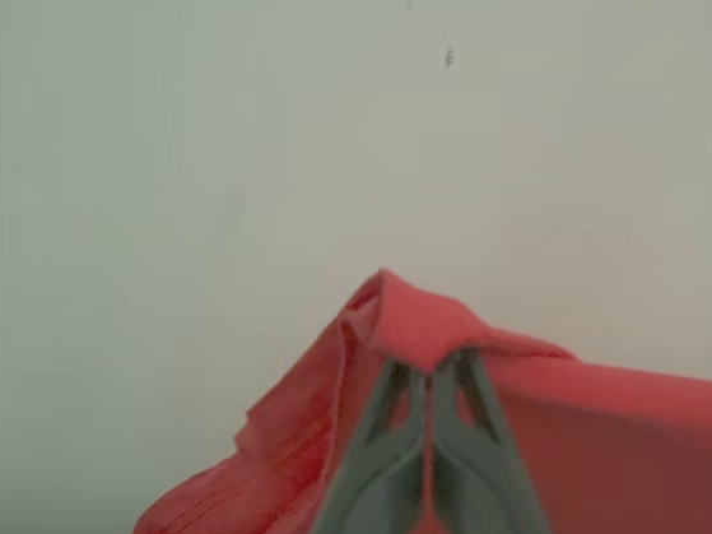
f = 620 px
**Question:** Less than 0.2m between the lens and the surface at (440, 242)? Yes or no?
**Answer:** no

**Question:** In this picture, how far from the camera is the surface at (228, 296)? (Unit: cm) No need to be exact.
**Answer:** The camera sees the surface at (228, 296) at a depth of 36cm.

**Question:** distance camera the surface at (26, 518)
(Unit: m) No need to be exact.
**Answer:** The surface at (26, 518) lies at roughly 0.38m from the camera.

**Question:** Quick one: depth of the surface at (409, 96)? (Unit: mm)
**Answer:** Looking through the camera, the surface at (409, 96) is about 335mm away.

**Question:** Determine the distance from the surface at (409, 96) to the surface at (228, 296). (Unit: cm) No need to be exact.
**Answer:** The direct distance between the surface at (409, 96) and the surface at (228, 296) works out to 15cm.

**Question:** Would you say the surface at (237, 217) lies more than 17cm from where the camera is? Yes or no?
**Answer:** yes

